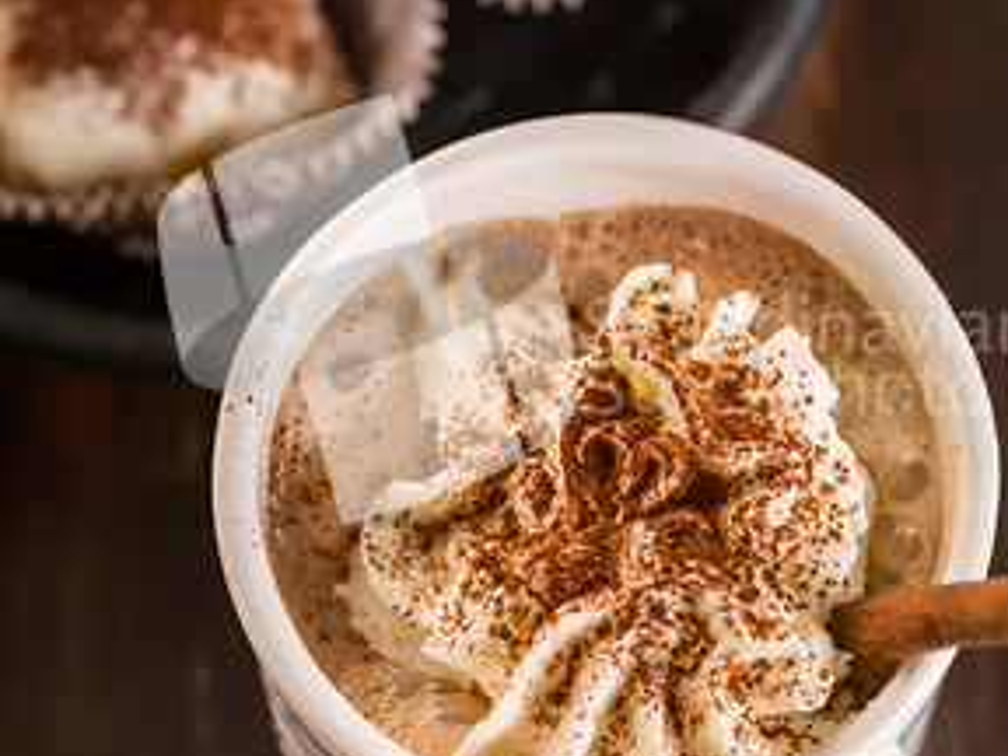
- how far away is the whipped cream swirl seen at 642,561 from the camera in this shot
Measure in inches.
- about 10.5in
